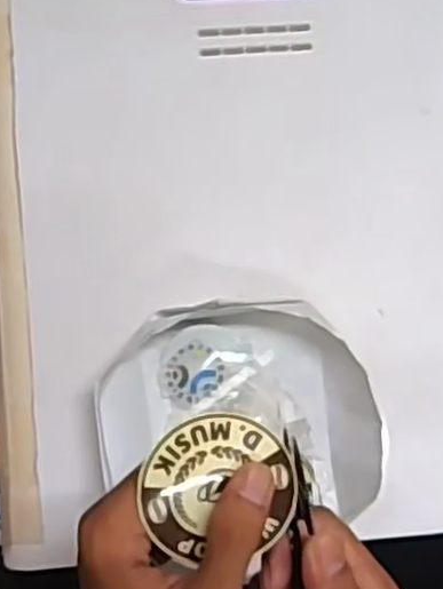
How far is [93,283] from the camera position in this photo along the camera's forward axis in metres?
0.577

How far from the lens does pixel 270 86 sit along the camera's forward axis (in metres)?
0.616

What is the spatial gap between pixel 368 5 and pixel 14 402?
15.30 inches

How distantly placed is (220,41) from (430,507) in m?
0.370

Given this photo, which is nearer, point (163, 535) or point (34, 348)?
point (163, 535)

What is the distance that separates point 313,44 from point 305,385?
25.6cm

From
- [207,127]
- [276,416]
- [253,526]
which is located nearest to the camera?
[253,526]

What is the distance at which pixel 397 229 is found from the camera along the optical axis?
58.7 cm

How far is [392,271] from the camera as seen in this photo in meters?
0.580

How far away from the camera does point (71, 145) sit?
60.1 cm

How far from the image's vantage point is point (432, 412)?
0.560 m

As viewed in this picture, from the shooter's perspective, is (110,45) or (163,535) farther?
(110,45)

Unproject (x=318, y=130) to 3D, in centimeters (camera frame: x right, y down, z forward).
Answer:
(7.1, -11.6, 60.5)

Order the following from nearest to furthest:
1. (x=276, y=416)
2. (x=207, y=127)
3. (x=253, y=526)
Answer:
(x=253, y=526)
(x=276, y=416)
(x=207, y=127)

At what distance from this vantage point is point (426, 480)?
0.547m

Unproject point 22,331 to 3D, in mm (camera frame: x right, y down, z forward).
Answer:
(-138, 26, 566)

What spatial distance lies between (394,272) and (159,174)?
0.600 feet

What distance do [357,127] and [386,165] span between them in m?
0.035

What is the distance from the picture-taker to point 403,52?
0.624 metres

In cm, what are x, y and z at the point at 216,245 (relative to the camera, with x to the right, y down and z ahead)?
(-0.3, -3.4, 58.8)

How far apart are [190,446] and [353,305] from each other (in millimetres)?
273

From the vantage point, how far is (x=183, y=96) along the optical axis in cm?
61.4

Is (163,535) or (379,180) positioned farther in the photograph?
(379,180)
